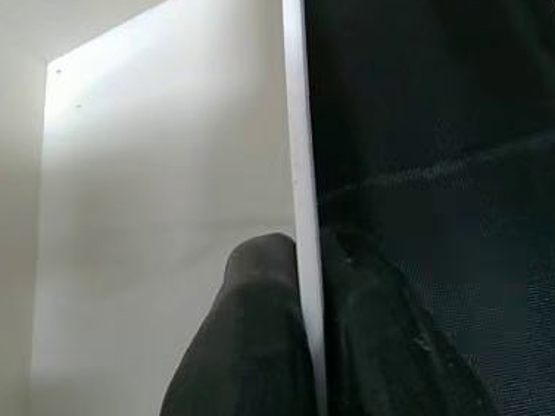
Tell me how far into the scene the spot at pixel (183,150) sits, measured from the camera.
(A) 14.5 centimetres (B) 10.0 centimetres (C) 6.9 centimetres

A

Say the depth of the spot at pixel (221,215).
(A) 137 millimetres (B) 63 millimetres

A

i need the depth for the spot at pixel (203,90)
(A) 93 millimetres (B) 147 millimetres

B

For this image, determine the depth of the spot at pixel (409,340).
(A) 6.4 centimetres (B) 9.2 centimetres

A

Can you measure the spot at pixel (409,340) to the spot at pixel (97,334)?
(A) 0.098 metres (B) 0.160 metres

A

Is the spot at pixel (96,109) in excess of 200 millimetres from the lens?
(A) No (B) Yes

A

